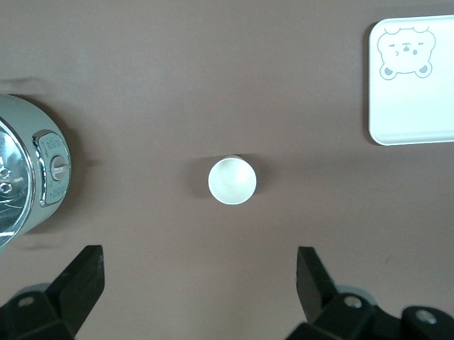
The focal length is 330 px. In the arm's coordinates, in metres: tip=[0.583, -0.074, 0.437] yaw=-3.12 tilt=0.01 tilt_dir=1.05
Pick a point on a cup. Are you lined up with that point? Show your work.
Cup: pixel (232, 178)
Spot straight below the gripper: (217, 149)
Gap right in the picture ≈ 0.025 m
Gap up in the picture ≈ -0.044 m
Picture right, in the arm's axes = (cos(yaw), sin(yaw)) = (cos(-3.12), sin(-3.12)) = (-1.000, -0.022)
Picture up, in the arm's axes = (-sin(yaw), cos(yaw)) = (0.022, -1.000)
Move = gap right * picture right + gap up * picture up = 0.025 * (-1.000, -0.022) + (-0.044) * (0.022, -1.000) = (-0.026, 0.043) m
Target = tip + move = (0.583, -0.074) + (-0.026, 0.043) = (0.557, -0.031) m
Length of the move = sqrt((-0.026)^2 + 0.043^2) = 0.050 m
Lined up (within 0.02 m)? 0.050 >= 0.02, so no
